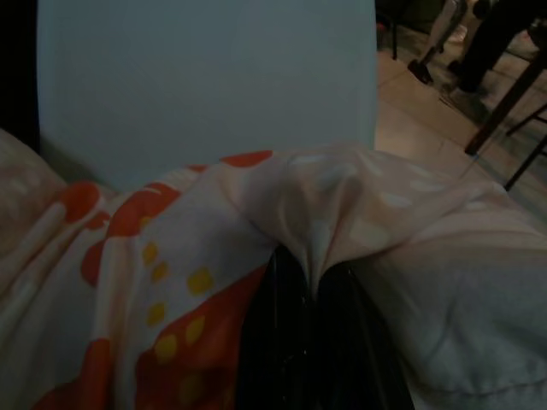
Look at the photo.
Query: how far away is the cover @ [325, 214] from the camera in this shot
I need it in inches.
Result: 4 in.
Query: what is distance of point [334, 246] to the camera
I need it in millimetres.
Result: 90 mm.
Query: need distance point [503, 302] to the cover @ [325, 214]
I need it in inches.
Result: 2 in.
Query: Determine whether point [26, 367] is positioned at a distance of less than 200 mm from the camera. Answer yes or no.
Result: Yes.
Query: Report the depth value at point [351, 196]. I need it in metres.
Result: 0.10 m.
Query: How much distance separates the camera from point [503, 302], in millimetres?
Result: 80 mm.
